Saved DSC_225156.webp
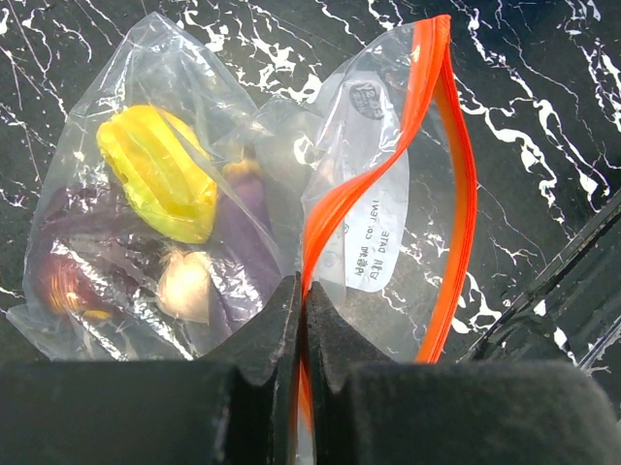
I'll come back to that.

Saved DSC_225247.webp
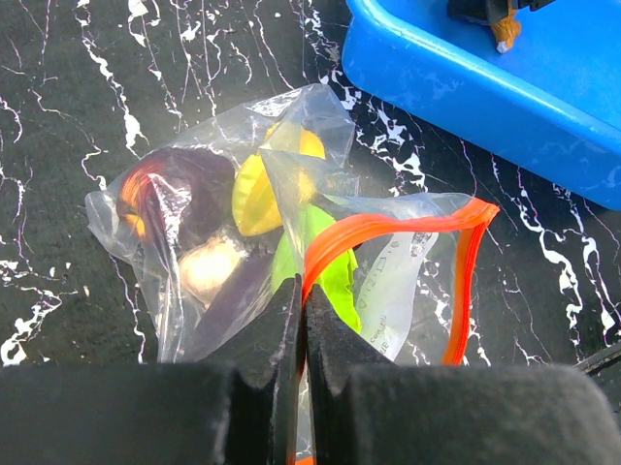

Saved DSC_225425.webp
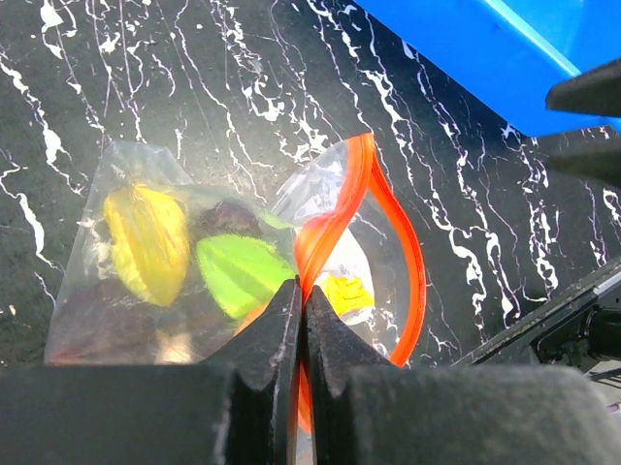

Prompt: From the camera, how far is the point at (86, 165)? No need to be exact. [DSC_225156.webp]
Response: 290 millimeters.

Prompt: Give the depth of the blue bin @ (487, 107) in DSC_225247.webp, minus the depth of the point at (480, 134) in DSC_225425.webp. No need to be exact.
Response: -164 millimeters.

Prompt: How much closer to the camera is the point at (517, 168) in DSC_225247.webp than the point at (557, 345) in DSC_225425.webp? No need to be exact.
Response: 78 millimeters.

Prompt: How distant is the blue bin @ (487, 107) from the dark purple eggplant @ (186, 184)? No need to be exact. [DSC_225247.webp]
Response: 244 millimeters.

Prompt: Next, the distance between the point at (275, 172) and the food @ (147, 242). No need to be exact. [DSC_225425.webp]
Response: 133 millimeters.

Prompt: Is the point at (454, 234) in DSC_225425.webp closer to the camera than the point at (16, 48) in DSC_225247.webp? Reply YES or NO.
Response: NO.

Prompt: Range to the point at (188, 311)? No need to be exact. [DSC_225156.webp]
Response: 265 millimeters.

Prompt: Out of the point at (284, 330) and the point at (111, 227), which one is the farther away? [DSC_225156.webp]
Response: The point at (111, 227).

